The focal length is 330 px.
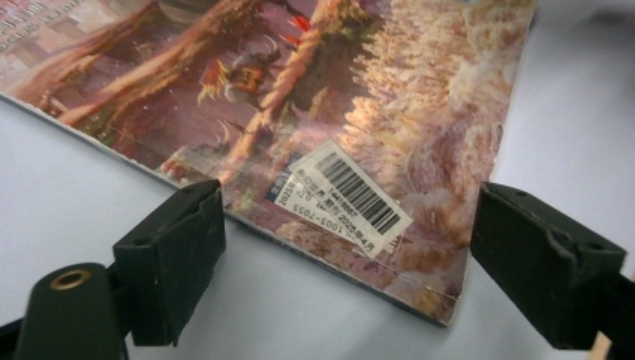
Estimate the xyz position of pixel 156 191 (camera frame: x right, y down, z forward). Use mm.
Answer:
(-55, 4, 110)

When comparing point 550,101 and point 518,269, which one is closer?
point 518,269

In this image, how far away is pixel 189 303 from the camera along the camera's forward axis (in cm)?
7.0

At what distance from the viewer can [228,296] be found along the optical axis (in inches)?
3.79

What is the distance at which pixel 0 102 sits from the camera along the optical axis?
0.399 feet

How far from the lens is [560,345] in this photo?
63 mm

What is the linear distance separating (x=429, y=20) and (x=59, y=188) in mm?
168

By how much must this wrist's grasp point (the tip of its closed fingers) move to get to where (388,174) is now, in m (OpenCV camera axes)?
(0.015, -0.009, 0.002)

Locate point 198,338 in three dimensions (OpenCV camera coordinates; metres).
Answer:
(-0.033, 0.044, 0.090)

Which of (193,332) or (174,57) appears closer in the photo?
(193,332)

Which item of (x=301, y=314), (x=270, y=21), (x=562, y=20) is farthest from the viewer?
(x=562, y=20)

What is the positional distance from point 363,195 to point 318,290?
34 millimetres

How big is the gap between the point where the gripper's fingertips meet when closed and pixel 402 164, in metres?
0.025

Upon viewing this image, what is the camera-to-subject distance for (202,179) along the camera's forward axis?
4.31 inches

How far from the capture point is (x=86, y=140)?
11.5cm

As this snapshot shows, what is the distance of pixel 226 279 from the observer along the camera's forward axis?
9.8 cm

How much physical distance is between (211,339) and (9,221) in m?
0.075

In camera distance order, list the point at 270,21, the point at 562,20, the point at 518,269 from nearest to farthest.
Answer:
the point at 518,269 → the point at 270,21 → the point at 562,20

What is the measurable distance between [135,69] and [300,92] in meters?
0.064

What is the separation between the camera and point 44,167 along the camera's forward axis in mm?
111

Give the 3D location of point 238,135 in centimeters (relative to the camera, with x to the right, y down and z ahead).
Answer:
(-2.8, -1.6, 11.7)

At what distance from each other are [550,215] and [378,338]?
2.20 inches

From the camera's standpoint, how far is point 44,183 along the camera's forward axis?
10.8cm

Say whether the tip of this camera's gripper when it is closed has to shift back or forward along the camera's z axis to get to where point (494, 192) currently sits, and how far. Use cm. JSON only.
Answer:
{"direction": "back", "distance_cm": 3.1}

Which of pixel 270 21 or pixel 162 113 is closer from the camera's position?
pixel 162 113

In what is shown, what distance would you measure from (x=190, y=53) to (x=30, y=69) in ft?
0.194

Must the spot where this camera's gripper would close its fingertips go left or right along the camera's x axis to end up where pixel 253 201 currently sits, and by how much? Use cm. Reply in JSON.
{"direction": "left", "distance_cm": 3.1}
